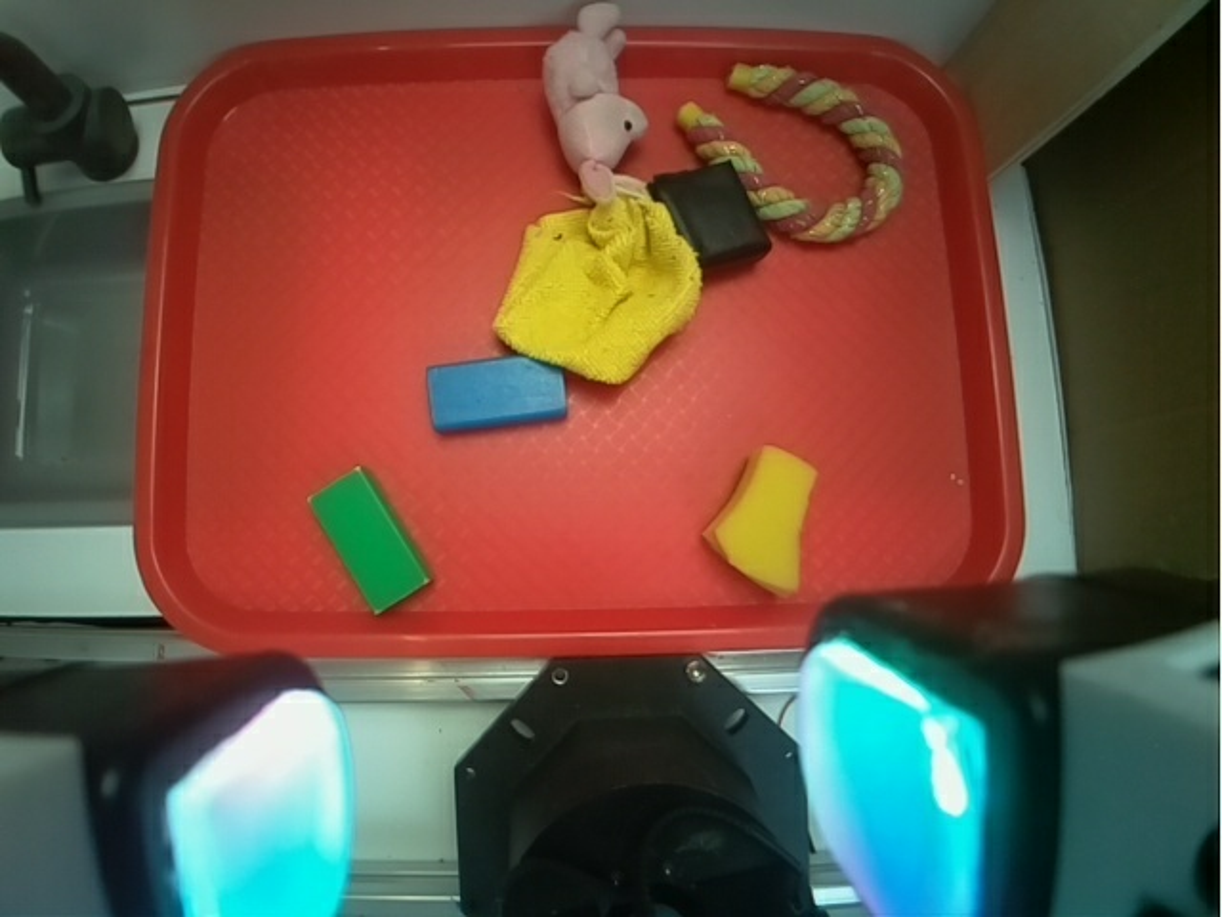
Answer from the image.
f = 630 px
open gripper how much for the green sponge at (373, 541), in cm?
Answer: 3 cm.
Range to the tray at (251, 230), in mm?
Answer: 299 mm.
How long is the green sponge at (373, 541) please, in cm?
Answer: 6 cm.
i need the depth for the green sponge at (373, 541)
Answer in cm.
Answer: 27 cm.
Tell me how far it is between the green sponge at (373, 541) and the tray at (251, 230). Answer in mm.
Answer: 166 mm.
